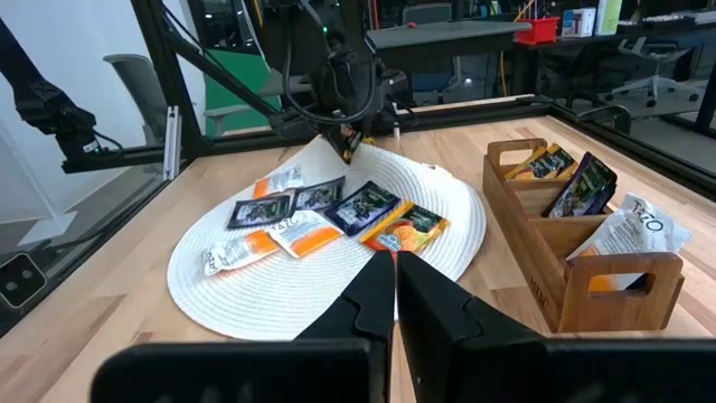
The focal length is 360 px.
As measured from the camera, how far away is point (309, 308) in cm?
32.0

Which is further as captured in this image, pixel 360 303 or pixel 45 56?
pixel 45 56

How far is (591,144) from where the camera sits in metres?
0.570

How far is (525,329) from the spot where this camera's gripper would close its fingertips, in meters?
0.051

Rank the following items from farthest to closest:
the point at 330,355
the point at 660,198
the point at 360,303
1. the point at 660,198
2. the point at 360,303
3. the point at 330,355

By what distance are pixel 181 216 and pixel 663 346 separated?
1.843 feet

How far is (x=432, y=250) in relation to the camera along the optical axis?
0.372 m

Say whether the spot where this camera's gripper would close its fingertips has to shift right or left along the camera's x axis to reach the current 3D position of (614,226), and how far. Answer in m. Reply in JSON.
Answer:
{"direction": "right", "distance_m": 0.196}

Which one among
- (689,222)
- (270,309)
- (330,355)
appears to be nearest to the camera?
(330,355)

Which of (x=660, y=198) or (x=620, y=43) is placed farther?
(x=620, y=43)

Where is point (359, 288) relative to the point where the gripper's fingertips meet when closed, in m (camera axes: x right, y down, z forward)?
(-0.011, 0.000, -0.031)

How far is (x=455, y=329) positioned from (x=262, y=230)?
408mm

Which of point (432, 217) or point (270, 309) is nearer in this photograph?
point (270, 309)

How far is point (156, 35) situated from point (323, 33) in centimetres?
46.4

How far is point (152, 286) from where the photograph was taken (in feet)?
1.241

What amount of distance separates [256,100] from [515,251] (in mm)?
579

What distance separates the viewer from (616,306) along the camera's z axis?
249 mm

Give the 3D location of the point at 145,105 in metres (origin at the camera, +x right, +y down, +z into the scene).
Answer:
(-1.200, -0.548, 1.999)

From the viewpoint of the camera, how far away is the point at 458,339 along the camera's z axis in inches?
2.27

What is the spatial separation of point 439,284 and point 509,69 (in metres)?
3.258

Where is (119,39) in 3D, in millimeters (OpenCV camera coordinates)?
(-1629, -1106, 2408)

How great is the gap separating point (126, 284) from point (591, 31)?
10.205 feet

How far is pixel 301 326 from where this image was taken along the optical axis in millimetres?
302

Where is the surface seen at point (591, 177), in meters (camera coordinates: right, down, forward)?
(0.211, -0.025, 0.330)

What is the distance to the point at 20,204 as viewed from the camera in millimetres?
2360

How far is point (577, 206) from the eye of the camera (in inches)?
13.23

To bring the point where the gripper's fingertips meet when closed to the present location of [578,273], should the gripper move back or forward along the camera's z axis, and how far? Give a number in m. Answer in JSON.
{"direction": "forward", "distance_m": 0.131}
